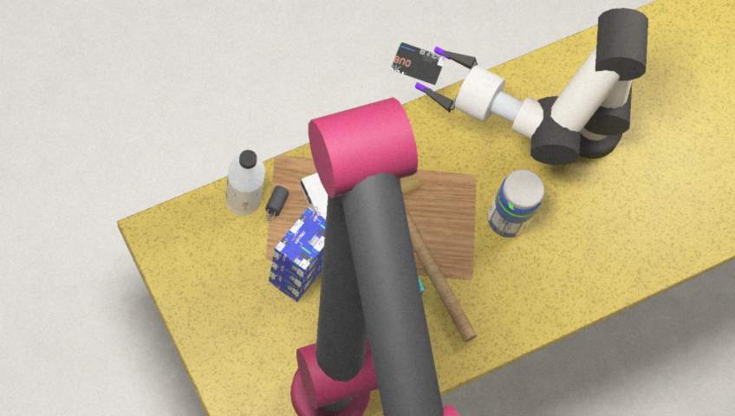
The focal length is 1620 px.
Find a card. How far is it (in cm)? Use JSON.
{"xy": [418, 63], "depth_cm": 287.0}
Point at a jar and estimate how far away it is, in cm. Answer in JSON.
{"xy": [516, 203], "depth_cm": 280.0}
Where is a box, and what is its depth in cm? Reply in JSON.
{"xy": [299, 256], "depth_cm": 269.1}
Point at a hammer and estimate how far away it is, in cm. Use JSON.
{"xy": [435, 269], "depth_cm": 287.0}
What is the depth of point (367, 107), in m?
2.053
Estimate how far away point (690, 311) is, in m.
3.618
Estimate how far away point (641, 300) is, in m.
2.926
